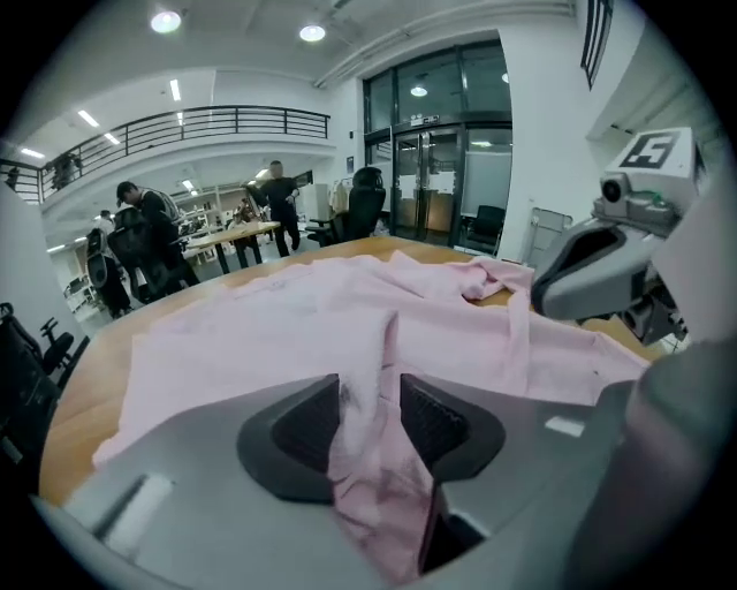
Q1. If you measured from the camera, would the point at (412, 140) or the point at (255, 288) be closer?
A1. Checking the point at (412, 140) against the point at (255, 288), the one with less depth is the point at (255, 288).

Q2. I'd like the distance from the camera to the point at (508, 234).
A2. The depth of the point at (508, 234) is 2.34 metres.

Q3. Could you work out the distance between the point at (433, 242) and the point at (221, 346)?
A3. A string stretched from the point at (433, 242) to the point at (221, 346) would measure 4.18 metres.

Q4. the depth at the point at (422, 143)?
A4. The picture puts the point at (422, 143) at a depth of 2.96 metres.

Q5. closer one? the point at (221, 346) / the point at (433, 242)
A5. Between the point at (221, 346) and the point at (433, 242), the lens is nearest to the point at (221, 346).

Q6. does the camera sit more than 0.3 metres from the point at (449, 362)
A6. no

